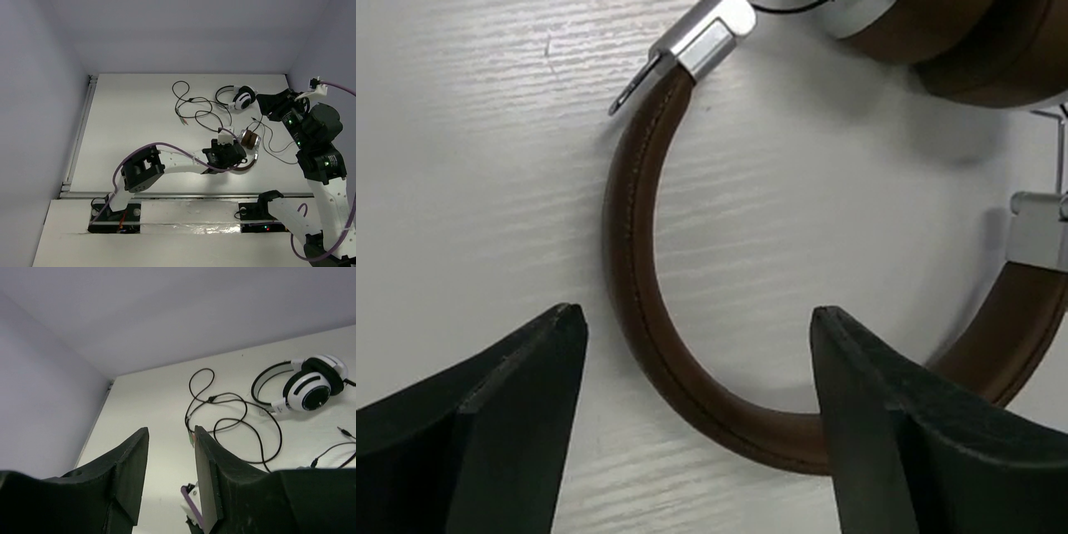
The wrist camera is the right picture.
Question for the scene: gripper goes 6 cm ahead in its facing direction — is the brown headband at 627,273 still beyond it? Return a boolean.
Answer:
false
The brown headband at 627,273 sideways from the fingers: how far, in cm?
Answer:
left by 2.0 cm
